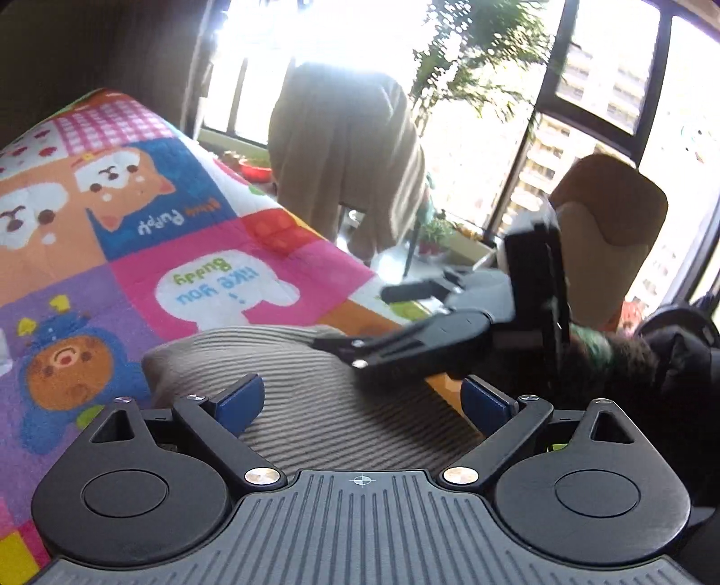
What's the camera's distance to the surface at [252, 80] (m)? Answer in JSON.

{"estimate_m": 2.395}

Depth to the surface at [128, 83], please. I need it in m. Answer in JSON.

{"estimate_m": 0.495}

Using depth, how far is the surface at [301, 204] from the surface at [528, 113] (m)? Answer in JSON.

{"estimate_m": 1.414}

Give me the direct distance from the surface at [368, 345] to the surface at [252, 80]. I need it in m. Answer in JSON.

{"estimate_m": 3.081}

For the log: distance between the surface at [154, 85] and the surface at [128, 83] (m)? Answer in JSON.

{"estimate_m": 0.085}

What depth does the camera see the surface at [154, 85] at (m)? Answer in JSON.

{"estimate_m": 0.501}

